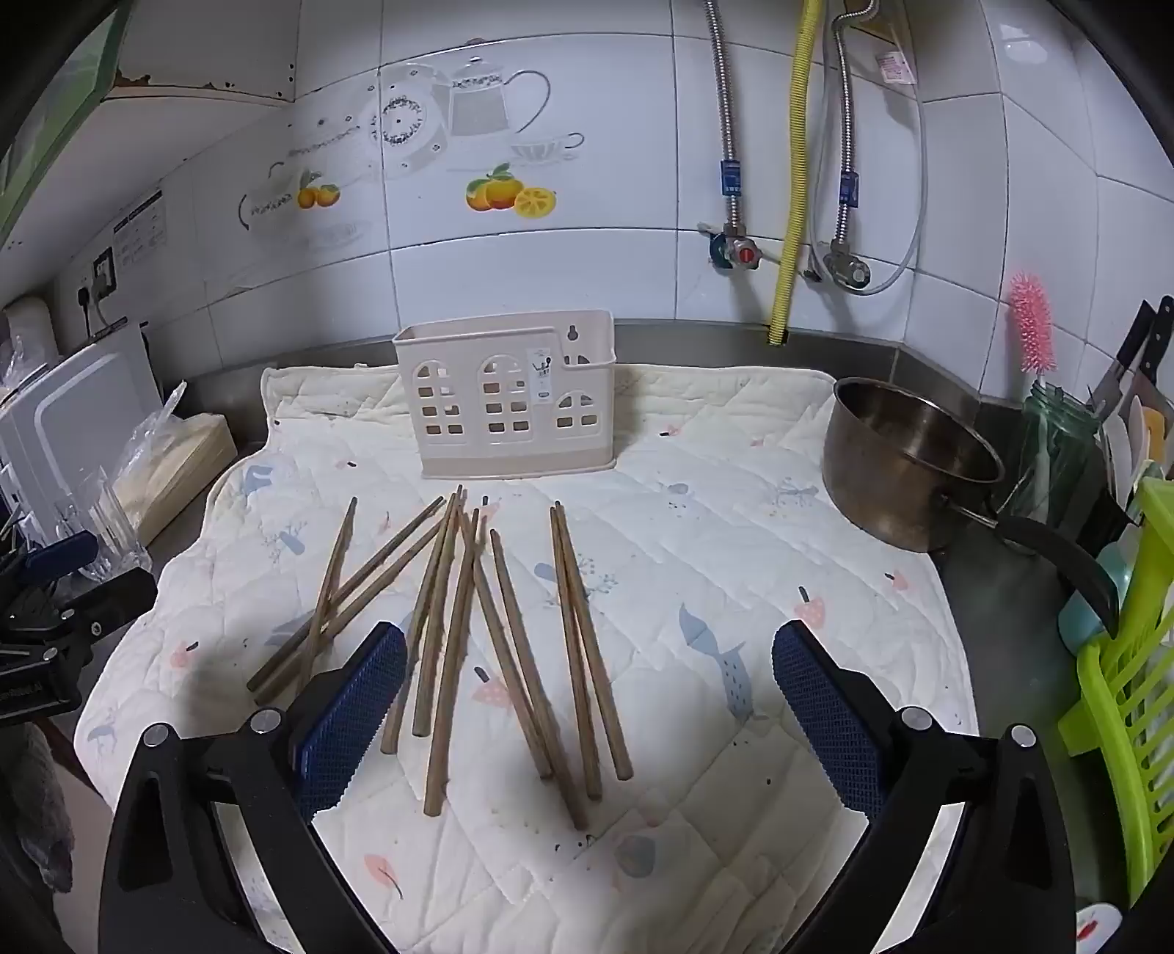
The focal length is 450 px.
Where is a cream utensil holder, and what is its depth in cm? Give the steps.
Pixel: (505, 396)
Endpoints: (407, 402), (614, 390)
Size in the image = √((614 - 407)² + (402 - 390)²) = 207 px
Real size ≈ 18.9 cm
Distance from the camera = focal length × real size / size in the image = 450 × 18.9 / 207 = 41.1 cm
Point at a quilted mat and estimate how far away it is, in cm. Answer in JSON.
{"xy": [734, 514], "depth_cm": 37.3}
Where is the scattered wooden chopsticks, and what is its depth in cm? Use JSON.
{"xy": [499, 638], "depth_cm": 27.1}
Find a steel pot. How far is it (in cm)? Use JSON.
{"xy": [910, 461], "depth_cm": 27.5}
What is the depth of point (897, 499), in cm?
30.0
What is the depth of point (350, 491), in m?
0.417
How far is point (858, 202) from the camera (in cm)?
37.6
